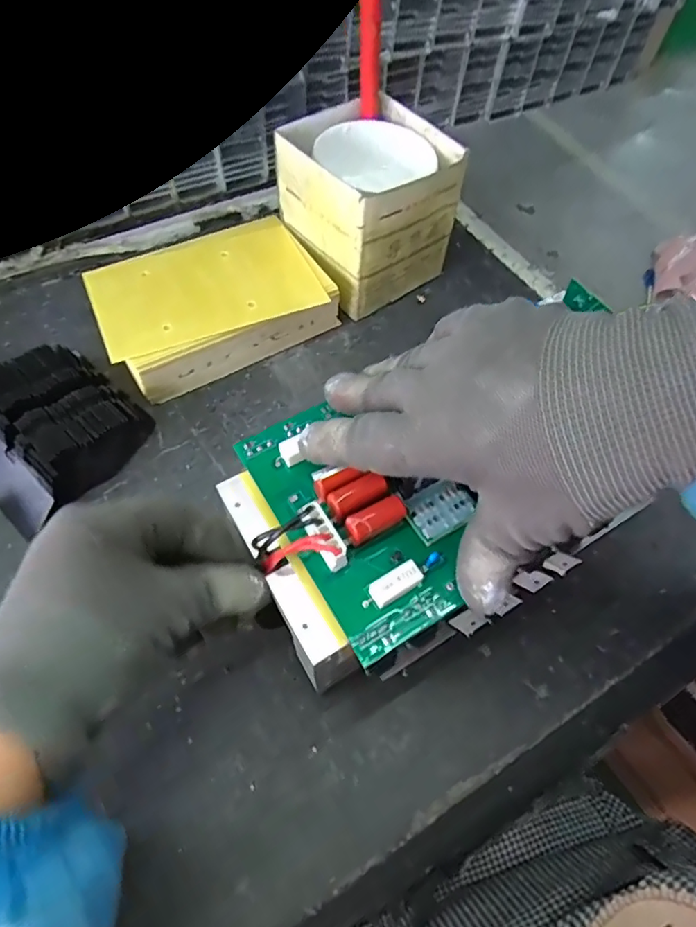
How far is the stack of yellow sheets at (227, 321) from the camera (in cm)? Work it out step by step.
Endpoints: (106, 350), (329, 277)
Actual span ≈ 18.9 cm
Span in the image = √((329 − 106)² + (350 − 277)²) = 235 px
Focal length ≈ 540 px
Depth = focal length × actual span / span in the image = 540 × 18.9 / 235 = 43.4 cm
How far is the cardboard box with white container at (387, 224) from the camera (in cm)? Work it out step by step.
Endpoints: (356, 100), (356, 320)
Actual span ≈ 18.6 cm
Span in the image = 320 − 100 = 220 px
Depth = focal length × actual span / span in the image = 540 × 18.6 / 220 = 45.7 cm
